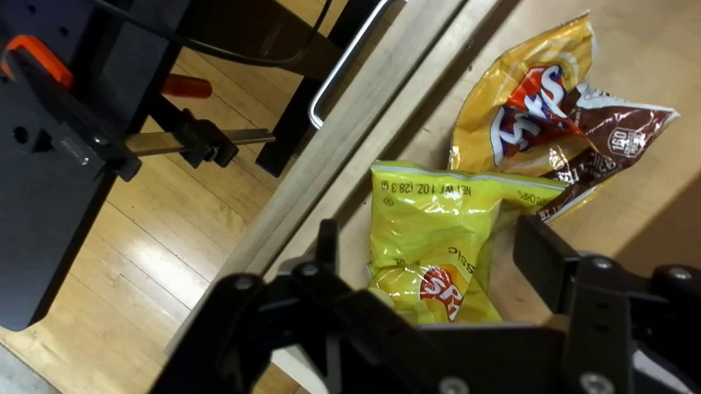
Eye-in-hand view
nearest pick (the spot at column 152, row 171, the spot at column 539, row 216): the spot at column 539, row 216
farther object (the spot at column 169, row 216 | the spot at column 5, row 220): the spot at column 169, row 216
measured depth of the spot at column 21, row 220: 30.0 centimetres
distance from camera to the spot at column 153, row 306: 129.7 centimetres
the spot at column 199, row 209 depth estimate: 119.5 centimetres
